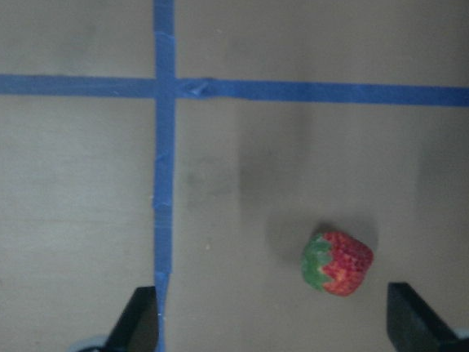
Forward gap along the approach axis between gripper tips and the strawberry @ (336, 261)? Roughly is fine.
25 mm
Calculate the tool-frame translation, excluding approach, that aligns the gripper with the strawberry @ (336, 261). Roughly is fine.
34 mm to the right, then 5 mm up
